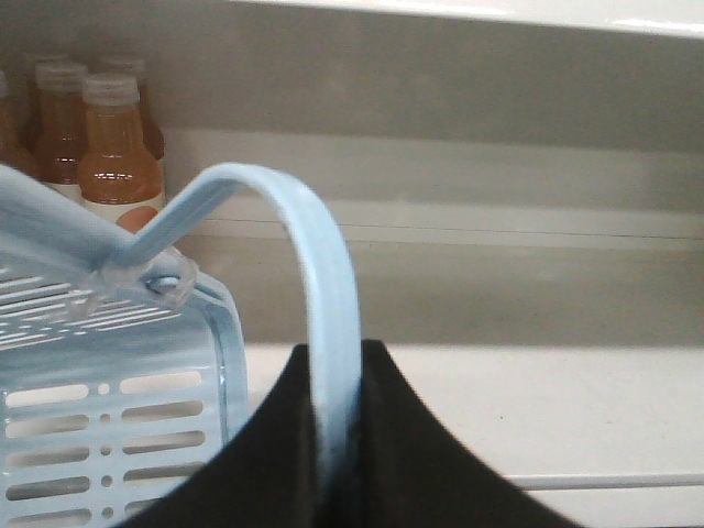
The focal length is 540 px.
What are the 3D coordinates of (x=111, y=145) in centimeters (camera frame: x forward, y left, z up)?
(42.2, 17.6, 7.3)

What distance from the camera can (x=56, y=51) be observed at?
0.513m

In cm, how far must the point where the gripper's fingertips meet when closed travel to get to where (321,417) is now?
3.0

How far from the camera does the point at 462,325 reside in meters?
0.533

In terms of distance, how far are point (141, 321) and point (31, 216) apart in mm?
187

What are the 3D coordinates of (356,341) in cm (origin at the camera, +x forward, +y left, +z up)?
(9.7, -0.3, -1.8)

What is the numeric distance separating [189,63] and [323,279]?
49.4 cm

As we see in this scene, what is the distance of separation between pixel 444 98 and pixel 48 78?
36.9cm

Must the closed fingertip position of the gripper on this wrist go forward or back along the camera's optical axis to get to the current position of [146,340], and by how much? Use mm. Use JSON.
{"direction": "forward", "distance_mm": 186}

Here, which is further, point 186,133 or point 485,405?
point 186,133

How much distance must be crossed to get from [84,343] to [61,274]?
0.623ft

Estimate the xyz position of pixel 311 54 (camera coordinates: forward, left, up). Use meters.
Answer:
(0.538, 0.028, 0.184)

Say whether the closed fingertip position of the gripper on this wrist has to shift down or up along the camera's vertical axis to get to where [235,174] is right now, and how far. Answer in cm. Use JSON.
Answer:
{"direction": "up", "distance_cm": 4.4}

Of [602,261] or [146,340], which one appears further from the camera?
[602,261]

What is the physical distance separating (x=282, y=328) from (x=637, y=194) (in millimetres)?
465

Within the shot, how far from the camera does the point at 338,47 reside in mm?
535

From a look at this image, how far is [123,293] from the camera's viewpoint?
17.9 centimetres

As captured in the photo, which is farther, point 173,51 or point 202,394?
point 173,51

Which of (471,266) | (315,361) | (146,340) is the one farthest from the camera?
(471,266)

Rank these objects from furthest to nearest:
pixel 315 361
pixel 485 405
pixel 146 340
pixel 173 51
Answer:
pixel 173 51 → pixel 485 405 → pixel 146 340 → pixel 315 361

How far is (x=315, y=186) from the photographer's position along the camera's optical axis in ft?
1.978

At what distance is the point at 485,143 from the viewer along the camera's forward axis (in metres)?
0.604

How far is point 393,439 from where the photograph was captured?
0.269ft

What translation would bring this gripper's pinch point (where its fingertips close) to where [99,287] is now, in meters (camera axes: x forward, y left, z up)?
(0.038, 0.070, 0.016)

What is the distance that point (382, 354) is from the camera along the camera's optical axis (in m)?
0.116

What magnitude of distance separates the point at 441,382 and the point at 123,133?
32.4 cm

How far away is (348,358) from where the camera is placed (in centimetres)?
9.5
